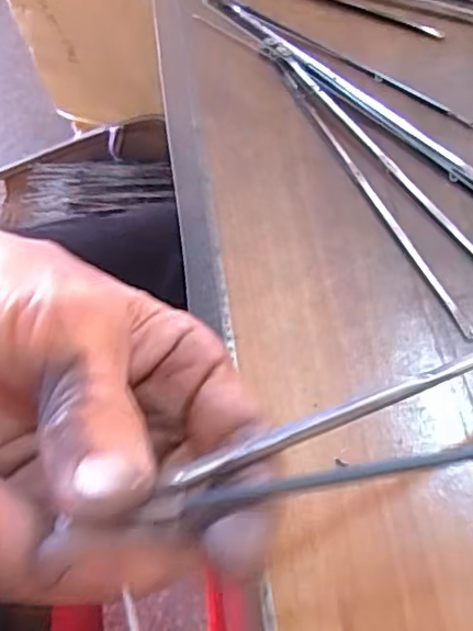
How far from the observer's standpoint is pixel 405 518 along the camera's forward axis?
23.1 cm

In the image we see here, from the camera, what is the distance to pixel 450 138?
11.35 inches

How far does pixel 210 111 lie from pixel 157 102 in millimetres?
650

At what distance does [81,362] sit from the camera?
171 mm

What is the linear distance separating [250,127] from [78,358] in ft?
0.606

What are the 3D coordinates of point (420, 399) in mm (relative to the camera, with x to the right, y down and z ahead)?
(72, 32, 239)

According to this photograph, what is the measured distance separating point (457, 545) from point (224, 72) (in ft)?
0.824

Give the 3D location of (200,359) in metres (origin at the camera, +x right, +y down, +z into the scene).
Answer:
(-0.008, 0.012, 0.193)

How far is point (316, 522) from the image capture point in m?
0.237

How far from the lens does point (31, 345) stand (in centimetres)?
17.6

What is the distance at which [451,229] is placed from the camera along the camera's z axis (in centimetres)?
26.5

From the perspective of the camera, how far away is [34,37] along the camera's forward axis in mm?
973

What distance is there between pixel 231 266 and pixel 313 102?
94mm

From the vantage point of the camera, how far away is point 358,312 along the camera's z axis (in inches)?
10.51

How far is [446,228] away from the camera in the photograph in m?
0.266

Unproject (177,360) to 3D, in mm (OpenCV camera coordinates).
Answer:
(-15, 12, 195)
